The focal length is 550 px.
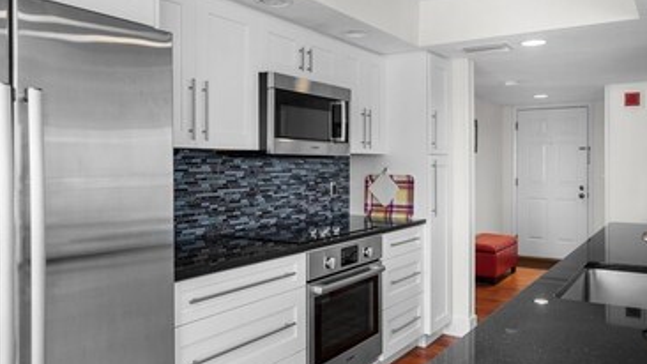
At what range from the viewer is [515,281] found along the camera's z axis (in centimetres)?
578

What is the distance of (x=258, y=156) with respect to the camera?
3.21 metres

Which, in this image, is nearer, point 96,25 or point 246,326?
point 96,25

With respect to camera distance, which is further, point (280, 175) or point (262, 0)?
point (280, 175)

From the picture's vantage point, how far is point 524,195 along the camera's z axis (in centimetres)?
714

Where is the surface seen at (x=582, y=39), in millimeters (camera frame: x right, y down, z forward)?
(1661, -912, 3418)

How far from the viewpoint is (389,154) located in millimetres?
3924

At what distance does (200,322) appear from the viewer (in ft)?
6.88

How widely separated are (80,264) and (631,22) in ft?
9.79

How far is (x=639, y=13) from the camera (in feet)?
9.27

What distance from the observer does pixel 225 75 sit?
8.54 feet

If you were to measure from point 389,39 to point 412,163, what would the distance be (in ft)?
2.93

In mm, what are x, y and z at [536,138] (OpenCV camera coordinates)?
(2785, -567, 7021)

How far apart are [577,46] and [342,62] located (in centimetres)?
162

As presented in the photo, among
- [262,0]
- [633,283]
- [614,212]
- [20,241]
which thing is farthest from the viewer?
[614,212]

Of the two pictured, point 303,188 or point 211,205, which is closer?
point 211,205

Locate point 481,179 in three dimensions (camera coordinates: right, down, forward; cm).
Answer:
(199, -4, 680)

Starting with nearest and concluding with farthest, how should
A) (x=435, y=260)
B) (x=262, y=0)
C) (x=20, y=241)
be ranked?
(x=20, y=241) < (x=262, y=0) < (x=435, y=260)

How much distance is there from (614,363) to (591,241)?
189cm

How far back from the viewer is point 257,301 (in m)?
2.37

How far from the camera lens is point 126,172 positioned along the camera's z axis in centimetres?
167

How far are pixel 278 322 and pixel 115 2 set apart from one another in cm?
147

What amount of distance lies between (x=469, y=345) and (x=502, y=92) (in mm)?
5259
